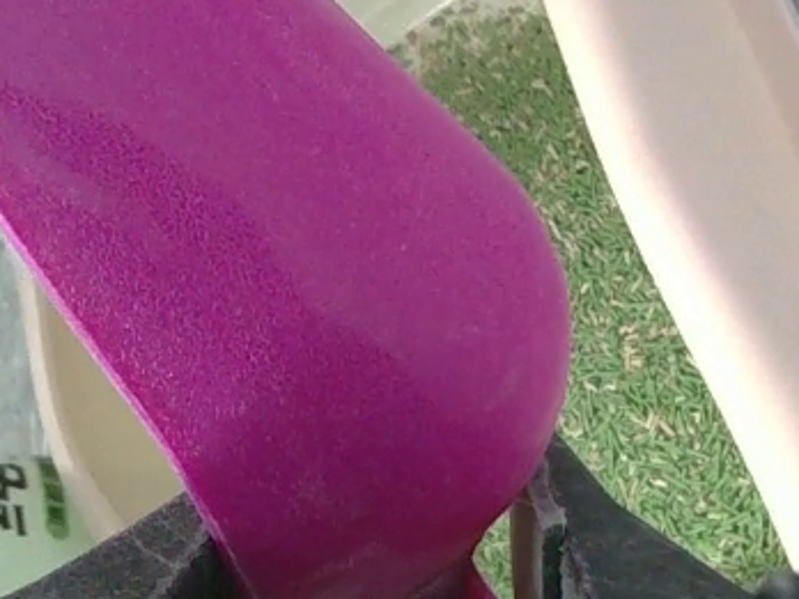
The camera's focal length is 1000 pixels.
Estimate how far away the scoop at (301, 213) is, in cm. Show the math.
True span ≈ 4.1 cm
Edge pixels: (92, 353), (449, 115)
Span in the image = √((449 - 92)² + (353 - 115)²) = 429 px
Depth = focal length × true span / span in the image = 1000 × 4.1 / 429 = 9.6 cm
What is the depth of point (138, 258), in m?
0.086
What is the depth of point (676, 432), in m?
0.353
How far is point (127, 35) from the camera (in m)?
0.086
